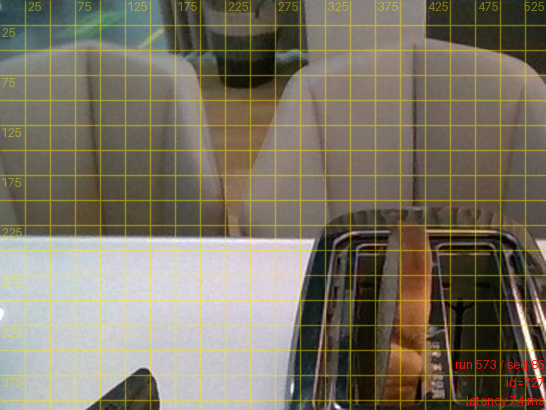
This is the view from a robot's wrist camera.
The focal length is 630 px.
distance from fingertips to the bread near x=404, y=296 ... 221 millimeters
